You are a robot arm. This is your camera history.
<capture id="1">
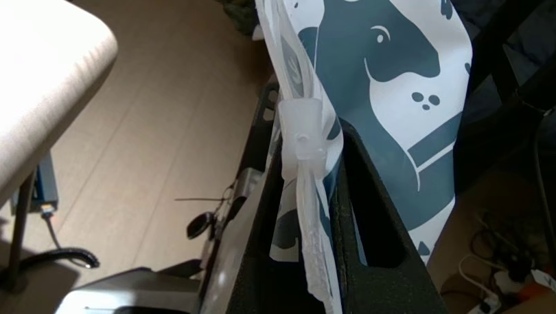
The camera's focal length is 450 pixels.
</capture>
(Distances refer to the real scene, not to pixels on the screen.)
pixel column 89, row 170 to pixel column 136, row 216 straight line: 0.17 m.
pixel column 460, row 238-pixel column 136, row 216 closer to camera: Pixel column 136, row 216.
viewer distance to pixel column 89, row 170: 1.16 m.
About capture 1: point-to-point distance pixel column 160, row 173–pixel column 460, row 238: 1.13 m.
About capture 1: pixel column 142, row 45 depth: 1.54 m.
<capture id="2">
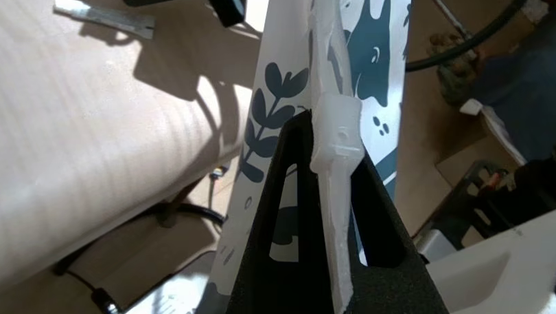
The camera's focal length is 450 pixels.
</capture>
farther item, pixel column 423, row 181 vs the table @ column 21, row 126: Pixel column 423, row 181.
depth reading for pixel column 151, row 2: 0.35 m.
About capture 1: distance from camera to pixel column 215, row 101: 1.56 m.
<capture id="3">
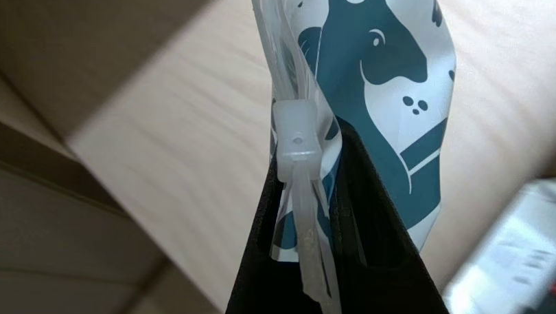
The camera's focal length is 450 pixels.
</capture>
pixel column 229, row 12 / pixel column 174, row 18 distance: 0.03 m.
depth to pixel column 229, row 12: 0.26 m.
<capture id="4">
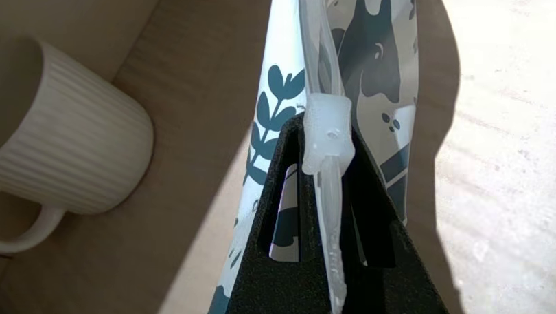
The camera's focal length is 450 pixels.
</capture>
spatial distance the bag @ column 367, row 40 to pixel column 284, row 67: 0.03 m.
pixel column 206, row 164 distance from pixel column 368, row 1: 0.15 m.
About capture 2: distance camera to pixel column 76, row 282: 0.93 m.
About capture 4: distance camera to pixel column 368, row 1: 0.14 m.
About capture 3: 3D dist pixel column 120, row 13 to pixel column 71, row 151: 0.09 m.
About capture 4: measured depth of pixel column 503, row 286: 0.18 m.
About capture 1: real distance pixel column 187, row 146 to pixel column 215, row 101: 0.25 m.
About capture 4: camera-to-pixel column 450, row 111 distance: 0.21 m.
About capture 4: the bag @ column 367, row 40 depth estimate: 0.15 m.
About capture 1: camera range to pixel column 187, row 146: 1.38 m.
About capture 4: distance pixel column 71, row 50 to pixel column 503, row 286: 0.28 m.
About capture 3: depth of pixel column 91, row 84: 0.26 m.
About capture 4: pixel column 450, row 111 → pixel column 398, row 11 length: 0.08 m.
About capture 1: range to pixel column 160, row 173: 1.27 m.
